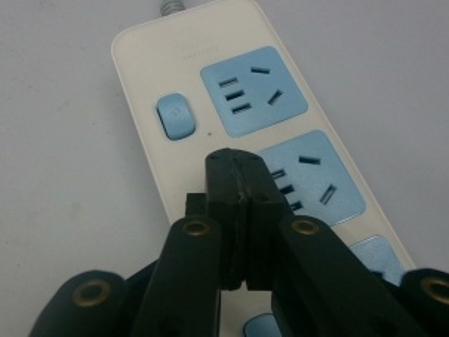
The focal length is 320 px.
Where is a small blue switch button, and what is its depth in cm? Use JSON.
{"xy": [174, 110], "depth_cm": 12.3}
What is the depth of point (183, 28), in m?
0.140
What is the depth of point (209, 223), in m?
0.072
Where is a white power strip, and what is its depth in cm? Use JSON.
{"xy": [220, 95], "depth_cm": 12.7}
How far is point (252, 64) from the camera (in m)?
0.132
